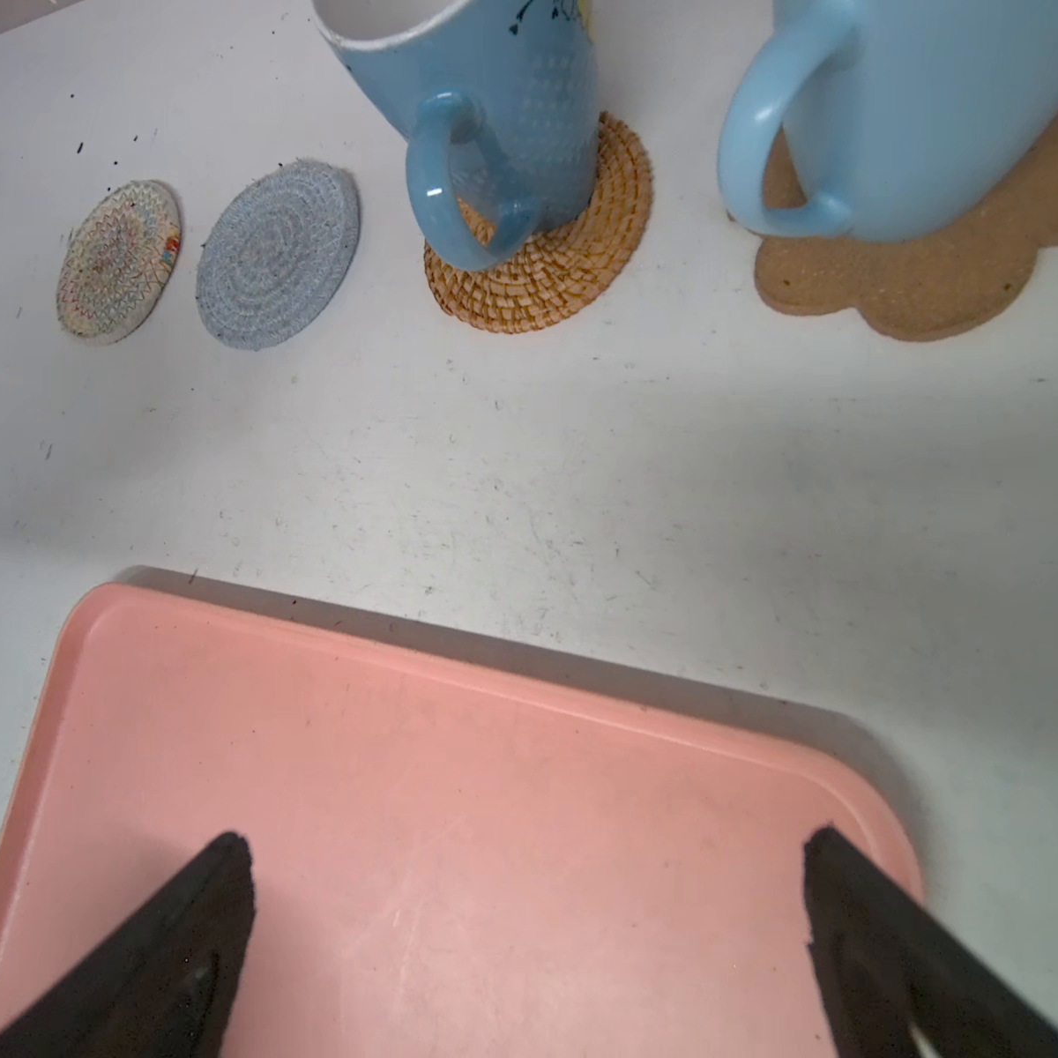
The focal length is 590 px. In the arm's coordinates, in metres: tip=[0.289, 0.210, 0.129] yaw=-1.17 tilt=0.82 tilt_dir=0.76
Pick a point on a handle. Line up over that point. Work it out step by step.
Handle: at (815, 34)
Going straight down, the gripper lands at: (650, 785)
Gap right in the picture ≈ 0.061 m
Gap up in the picture ≈ 0.156 m
Picture right, in the arm's axes = (cos(yaw), sin(yaw)) = (cos(-1.17), sin(-1.17)) = (0.390, -0.921)
Picture up, in the arm's axes = (-sin(yaw), cos(yaw)) = (0.921, 0.390)
Move = gap right × picture right + gap up × picture up = 0.061 × (0.390, -0.921) + 0.156 × (0.921, 0.390) = (0.167, 0.005) m
New position = tip + move = (0.289, 0.210) + (0.167, 0.005) = (0.456, 0.215) m
Distance to move = √(0.167² + 0.005²) = 0.167 m
Lined up before the move (within 0.02 m)? 0.167 ≥ 0.02, so no
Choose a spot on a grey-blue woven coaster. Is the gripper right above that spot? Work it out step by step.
Grey-blue woven coaster: at (286, 233)
Going straight down, the gripper lands at: (650, 785)
Gap right in the picture ≈ -0.182 m
Gap up in the picture ≈ 0.252 m
Picture right, in the arm's axes = (cos(yaw), sin(yaw)) = (cos(-1.17), sin(-1.17)) = (0.390, -0.921)
Picture up, in the arm's axes = (-sin(yaw), cos(yaw)) = (0.921, 0.390)
Move = gap right × picture right + gap up × picture up = -0.182 × (0.390, -0.921) + 0.252 × (0.921, 0.390) = (0.161, 0.266) m
New position = tip + move = (0.289, 0.210) + (0.161, 0.266) = (0.450, 0.476) m
Distance to move = √(0.161² + 0.266²) = 0.311 m
Lined up (within 0.02 m)? 0.311 ≥ 0.02, so no
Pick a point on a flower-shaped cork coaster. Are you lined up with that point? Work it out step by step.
Flower-shaped cork coaster: at (927, 288)
Going straight down, the gripper lands at: (650, 785)
Gap right in the picture ≈ 0.101 m
Gap up in the picture ≈ 0.149 m
Picture right, in the arm's axes = (cos(yaw), sin(yaw)) = (cos(-1.17), sin(-1.17)) = (0.390, -0.921)
Picture up, in the arm's axes = (-sin(yaw), cos(yaw)) = (0.921, 0.390)
Move = gap right × picture right + gap up × picture up = 0.101 × (0.390, -0.921) + 0.149 × (0.921, 0.390) = (0.177, -0.035) m
New position = tip + move = (0.289, 0.210) + (0.177, -0.035) = (0.466, 0.175) m
Distance to move = √(0.177² + (-0.035)²) = 0.180 m
Lined up (within 0.02 m)? 0.180 ≥ 0.02, so no
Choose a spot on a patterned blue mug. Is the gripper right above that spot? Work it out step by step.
Patterned blue mug: at (474, 75)
Going straight down, the gripper lands at: (650, 785)
Gap right in the picture ≈ -0.027 m
Gap up in the picture ≈ 0.191 m
Picture right, in the arm's axes = (cos(yaw), sin(yaw)) = (cos(-1.17), sin(-1.17)) = (0.390, -0.921)
Picture up, in the arm's axes = (-sin(yaw), cos(yaw)) = (0.921, 0.390)
Move = gap right × picture right + gap up × picture up = -0.027 × (0.390, -0.921) + 0.191 × (0.921, 0.390) = (0.165, 0.099) m
New position = tip + move = (0.289, 0.210) + (0.165, 0.099) = (0.454, 0.309) m
Distance to move = √(0.165² + 0.099²) = 0.192 m
Lined up (within 0.02 m)? 0.192 ≥ 0.02, so no
